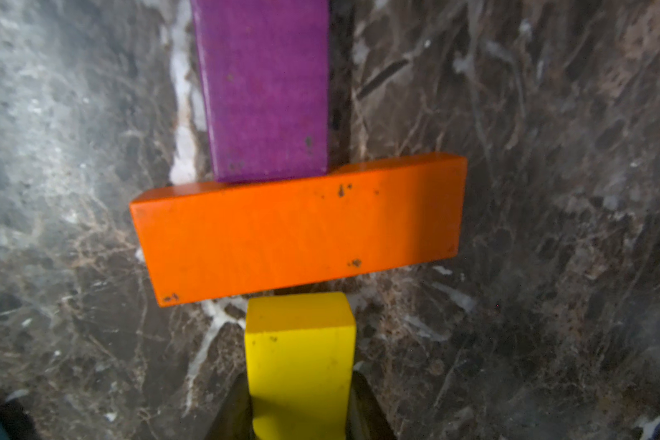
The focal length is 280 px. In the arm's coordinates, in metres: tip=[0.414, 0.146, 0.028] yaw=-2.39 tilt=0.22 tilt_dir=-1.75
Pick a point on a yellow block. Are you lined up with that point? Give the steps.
Yellow block: pixel (299, 349)
Going straight down, the gripper lands at: (296, 386)
Offset right in the picture ~ -0.002 m
Offset up in the picture ~ 0.025 m
Picture right, in the arm's axes = (cos(yaw), sin(yaw)) = (cos(-2.39), sin(-2.39)) = (-0.731, -0.683)
Picture up, in the arm's axes = (-sin(yaw), cos(yaw)) = (0.683, -0.731)
Move = offset right * picture right + offset up * picture up = -0.002 * (-0.731, -0.683) + 0.025 * (0.683, -0.731) = (0.019, -0.017) m
New position = tip + move = (0.414, 0.146) + (0.019, -0.017) = (0.433, 0.129) m
Distance to move = sqrt(0.019**2 + (-0.017)**2) = 0.025 m
Lined up (within 0.02 m)? 0.025 >= 0.02, so no
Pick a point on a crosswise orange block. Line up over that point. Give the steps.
Crosswise orange block: pixel (297, 228)
Going straight down, the gripper lands at: (296, 386)
Offset right in the picture ~ 0.000 m
Offset up in the picture ~ 0.054 m
Picture right, in the arm's axes = (cos(yaw), sin(yaw)) = (cos(-2.39), sin(-2.39)) = (-0.731, -0.683)
Picture up, in the arm's axes = (-sin(yaw), cos(yaw)) = (0.683, -0.731)
Move = offset right * picture right + offset up * picture up = 0.000 * (-0.731, -0.683) + 0.054 * (0.683, -0.731) = (0.037, -0.039) m
New position = tip + move = (0.414, 0.146) + (0.037, -0.039) = (0.451, 0.107) m
Distance to move = sqrt(0.037**2 + (-0.039)**2) = 0.054 m
Lined up already (within 0.02 m)? 0.054 >= 0.02, so no
